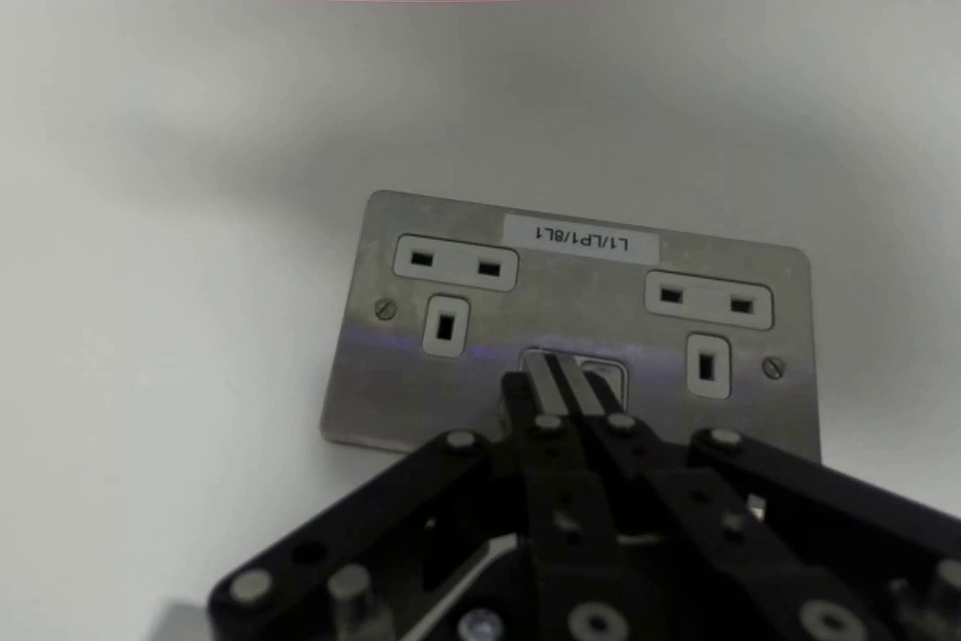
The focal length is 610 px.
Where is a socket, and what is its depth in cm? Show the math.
Location: (572, 306)
Edges: (343, 314), (817, 381)
Apparent size = sqrt((817 - 343)^2 + (381 - 314)^2) = 479 px
Physical size ≈ 14.6 cm
Depth = focal length * physical size / apparent size = 610 * 14.6 / 479 = 18.6 cm
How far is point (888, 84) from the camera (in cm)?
22.6
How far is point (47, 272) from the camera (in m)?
0.198
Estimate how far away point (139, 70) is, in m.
0.227
